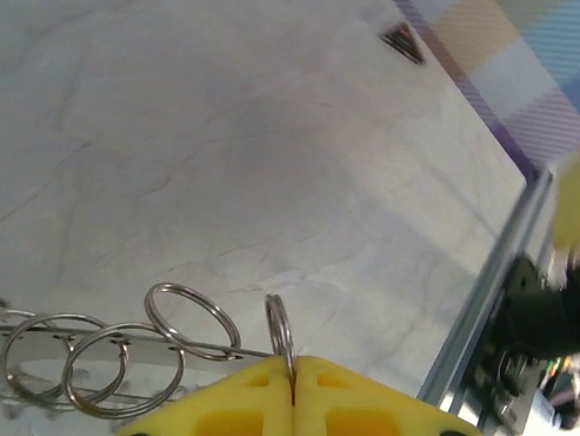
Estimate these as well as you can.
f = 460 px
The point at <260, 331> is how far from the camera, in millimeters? 296 mm
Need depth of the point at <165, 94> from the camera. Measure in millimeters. 327 mm
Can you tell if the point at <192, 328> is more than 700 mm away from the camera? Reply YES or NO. NO
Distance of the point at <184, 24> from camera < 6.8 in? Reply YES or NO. NO
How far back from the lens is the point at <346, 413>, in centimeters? 7.2 cm
